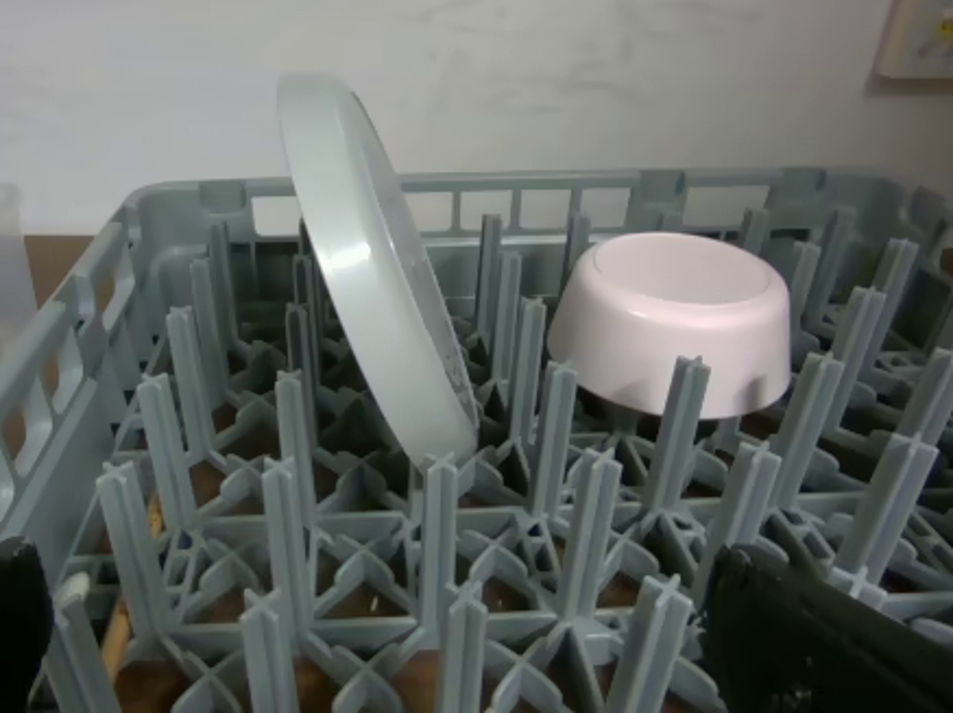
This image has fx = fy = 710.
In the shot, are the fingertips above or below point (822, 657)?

In the shot, the fingertips are above point (822, 657).

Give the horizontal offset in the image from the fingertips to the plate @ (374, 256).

0.002 m left, roughly.

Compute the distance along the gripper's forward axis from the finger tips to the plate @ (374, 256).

About 0.146 m along the axis.

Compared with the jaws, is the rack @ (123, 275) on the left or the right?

Looks like left.

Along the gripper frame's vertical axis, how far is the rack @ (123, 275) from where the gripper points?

Move 0.072 m down.

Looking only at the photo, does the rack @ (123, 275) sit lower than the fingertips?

No.

